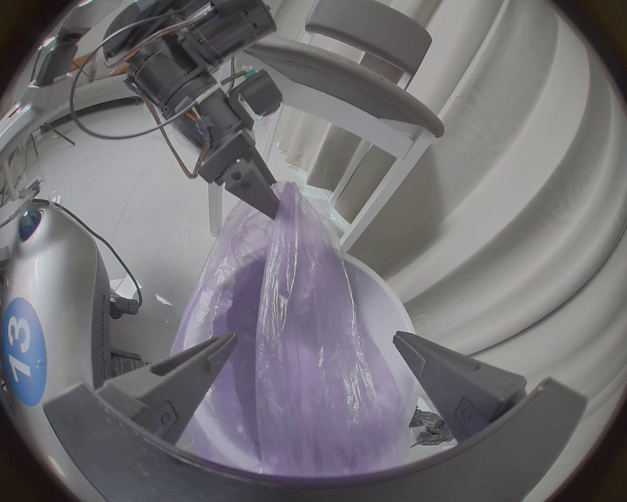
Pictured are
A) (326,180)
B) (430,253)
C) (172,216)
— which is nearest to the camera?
(430,253)

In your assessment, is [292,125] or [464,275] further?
[292,125]

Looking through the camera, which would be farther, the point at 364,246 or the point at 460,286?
the point at 364,246

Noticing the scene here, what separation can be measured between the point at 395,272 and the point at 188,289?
0.532 m

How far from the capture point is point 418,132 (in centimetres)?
20.8

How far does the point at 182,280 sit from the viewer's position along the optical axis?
32.3 cm

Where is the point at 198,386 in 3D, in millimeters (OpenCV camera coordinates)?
(-48, 56, 50)

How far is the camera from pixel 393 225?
419mm

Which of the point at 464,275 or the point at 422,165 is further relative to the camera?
the point at 422,165

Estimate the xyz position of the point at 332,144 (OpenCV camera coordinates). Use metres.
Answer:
(0.080, -0.440, 0.622)

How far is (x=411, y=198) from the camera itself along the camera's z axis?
1.180 ft

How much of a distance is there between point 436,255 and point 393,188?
18.4 cm

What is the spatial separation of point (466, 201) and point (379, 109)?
28.5cm

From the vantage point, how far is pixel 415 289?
14.08 inches

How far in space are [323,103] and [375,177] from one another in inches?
15.39

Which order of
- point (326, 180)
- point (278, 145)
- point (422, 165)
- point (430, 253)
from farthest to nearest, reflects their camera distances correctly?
point (278, 145) > point (326, 180) > point (430, 253) > point (422, 165)

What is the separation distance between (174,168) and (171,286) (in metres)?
0.564

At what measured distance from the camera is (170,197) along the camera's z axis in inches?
17.70

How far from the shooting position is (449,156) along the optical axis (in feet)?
0.875

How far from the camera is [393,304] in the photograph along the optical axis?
0.191 meters

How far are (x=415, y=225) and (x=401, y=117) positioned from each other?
0.900 ft

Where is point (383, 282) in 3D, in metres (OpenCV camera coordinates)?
(0.087, 0.039, 0.201)

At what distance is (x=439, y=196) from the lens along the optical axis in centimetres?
32.6
